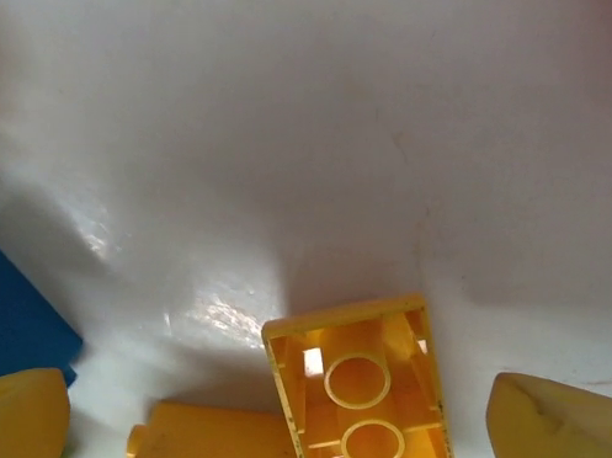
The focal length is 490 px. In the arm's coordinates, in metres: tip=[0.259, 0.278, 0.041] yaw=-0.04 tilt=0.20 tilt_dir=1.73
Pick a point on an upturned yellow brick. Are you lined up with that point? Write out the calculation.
Upturned yellow brick: pixel (367, 419)
Going straight down, the gripper lands at: (279, 387)
Error right in the image ≈ 0.018 m
Error up in the image ≈ -0.008 m
Image right, in the arm's axes = (cos(yaw), sin(yaw)) = (cos(-0.04), sin(-0.04)) = (0.999, -0.040)
Image up, in the arm's axes = (-sin(yaw), cos(yaw)) = (0.040, 0.999)
Move = error right · image right + error up · image up = 0.018 · (0.999, -0.040) + (-0.008) · (0.040, 0.999) = (0.018, -0.009) m
New position = tip + move = (0.259, 0.278) + (0.018, -0.009) = (0.277, 0.269) m
Length of the move = √(0.018² + (-0.009)²) = 0.02012 m
Lined up (within 0.02 m)? 0.02012 ≥ 0.02, so no
